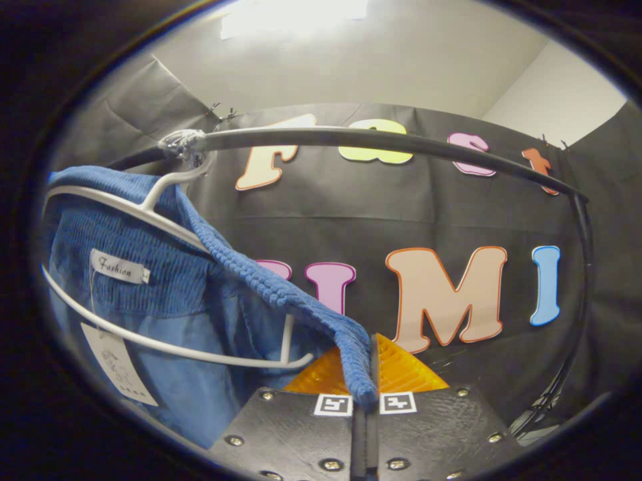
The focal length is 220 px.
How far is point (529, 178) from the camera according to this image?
141 millimetres

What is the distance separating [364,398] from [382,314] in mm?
455

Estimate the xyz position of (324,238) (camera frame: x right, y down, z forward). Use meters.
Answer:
(0.009, -0.007, 0.557)

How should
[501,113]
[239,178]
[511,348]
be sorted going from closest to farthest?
1. [511,348]
2. [239,178]
3. [501,113]

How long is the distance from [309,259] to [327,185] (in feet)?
0.81

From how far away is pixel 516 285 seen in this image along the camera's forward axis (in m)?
0.41

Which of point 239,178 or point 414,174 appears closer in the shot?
point 414,174

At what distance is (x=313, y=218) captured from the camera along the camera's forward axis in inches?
22.80

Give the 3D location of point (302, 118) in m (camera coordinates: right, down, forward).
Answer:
(-0.102, -0.557, 0.741)

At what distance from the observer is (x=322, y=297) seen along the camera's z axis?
1.697 feet

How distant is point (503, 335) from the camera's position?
0.39 metres

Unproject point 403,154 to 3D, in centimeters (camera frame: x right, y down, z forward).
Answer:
(25.5, -32.2, 60.7)

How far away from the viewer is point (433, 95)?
1.35m

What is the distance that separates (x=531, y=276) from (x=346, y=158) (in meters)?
0.74

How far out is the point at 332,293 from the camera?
1.682 feet

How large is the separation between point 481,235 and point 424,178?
0.26 metres

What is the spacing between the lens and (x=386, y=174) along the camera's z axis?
591 mm

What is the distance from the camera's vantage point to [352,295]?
1.651 ft

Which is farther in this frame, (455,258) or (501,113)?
(501,113)

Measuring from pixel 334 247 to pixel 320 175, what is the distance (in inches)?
10.25

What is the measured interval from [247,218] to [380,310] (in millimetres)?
474

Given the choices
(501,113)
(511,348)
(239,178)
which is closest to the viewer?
(511,348)

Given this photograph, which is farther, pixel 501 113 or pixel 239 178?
pixel 501 113
